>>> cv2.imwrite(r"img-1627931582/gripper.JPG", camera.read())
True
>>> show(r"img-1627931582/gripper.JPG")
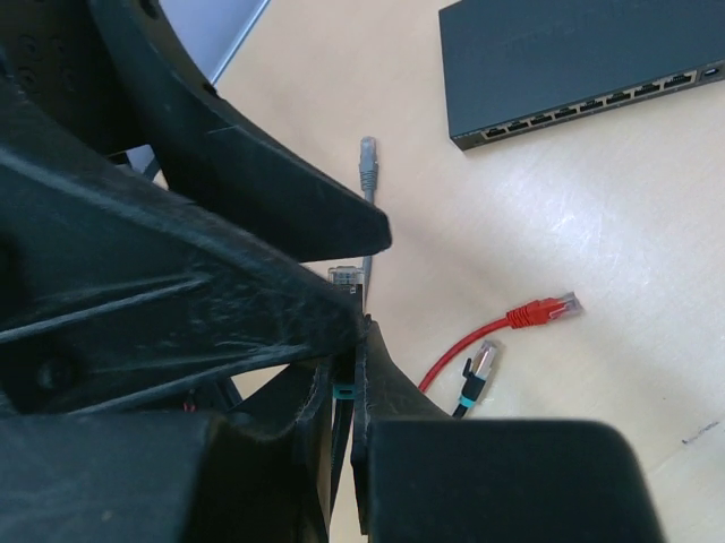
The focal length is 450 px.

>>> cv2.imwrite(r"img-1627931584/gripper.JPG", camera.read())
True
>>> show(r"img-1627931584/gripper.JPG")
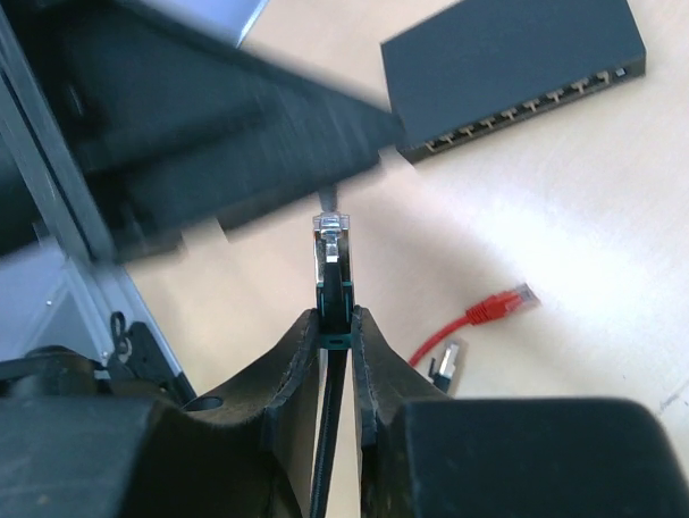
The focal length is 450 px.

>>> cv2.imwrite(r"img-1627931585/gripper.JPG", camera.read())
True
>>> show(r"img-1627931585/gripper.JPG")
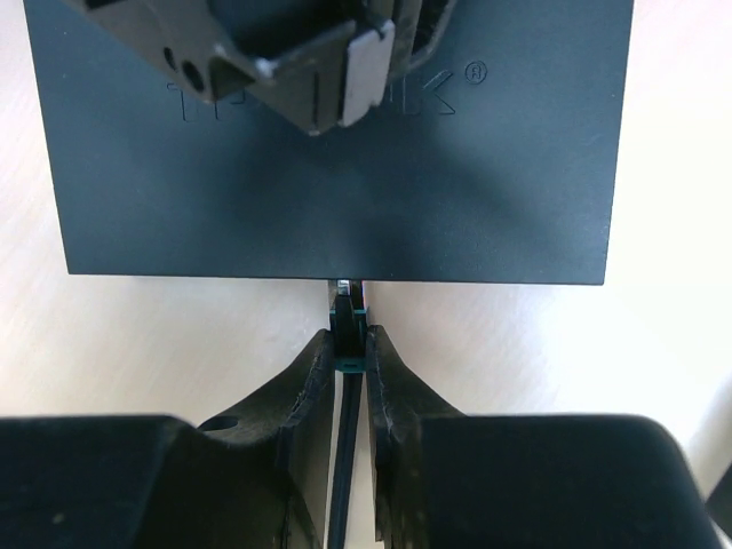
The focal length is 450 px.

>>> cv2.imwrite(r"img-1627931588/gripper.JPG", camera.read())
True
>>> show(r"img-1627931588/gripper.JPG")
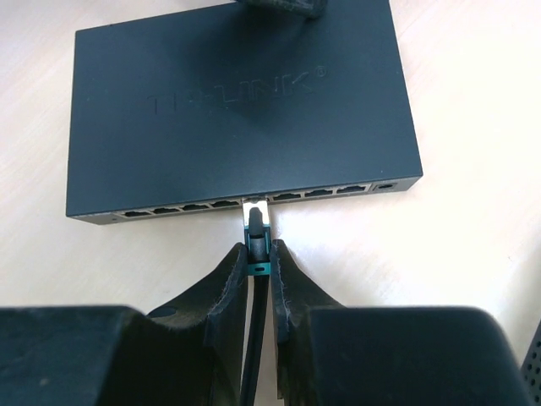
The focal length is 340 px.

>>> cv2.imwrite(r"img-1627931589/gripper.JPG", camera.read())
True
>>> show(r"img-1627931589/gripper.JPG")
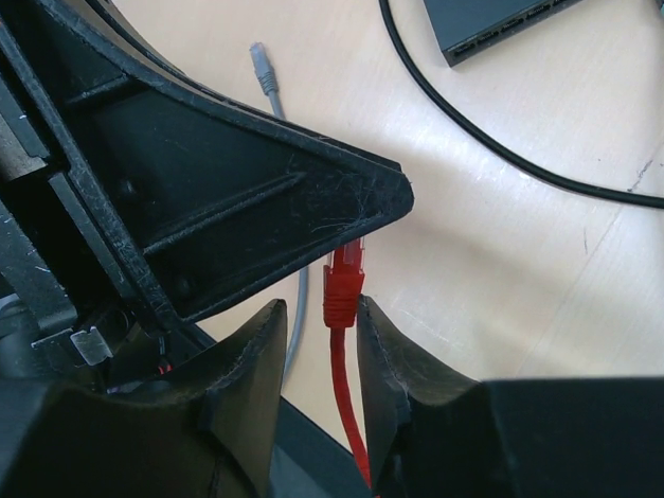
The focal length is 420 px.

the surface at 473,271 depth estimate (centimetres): 27
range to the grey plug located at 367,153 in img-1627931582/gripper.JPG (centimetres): 36
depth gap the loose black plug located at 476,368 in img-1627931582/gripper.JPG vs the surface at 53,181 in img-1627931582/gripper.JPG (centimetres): 20
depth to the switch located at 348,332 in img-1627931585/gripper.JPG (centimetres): 14
